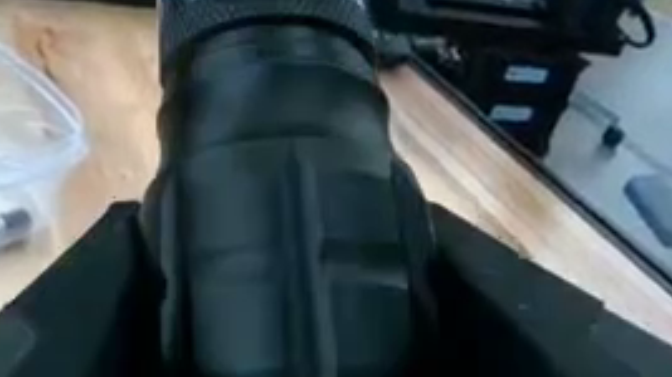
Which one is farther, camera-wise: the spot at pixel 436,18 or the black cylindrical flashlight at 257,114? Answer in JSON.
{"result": "spot at pixel 436,18"}
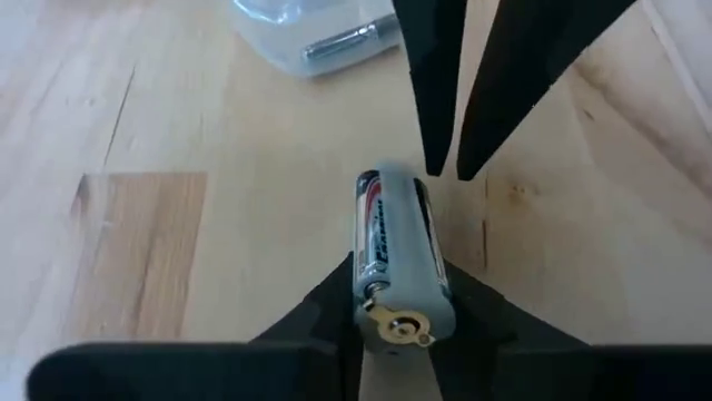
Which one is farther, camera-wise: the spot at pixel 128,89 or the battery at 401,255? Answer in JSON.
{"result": "spot at pixel 128,89"}
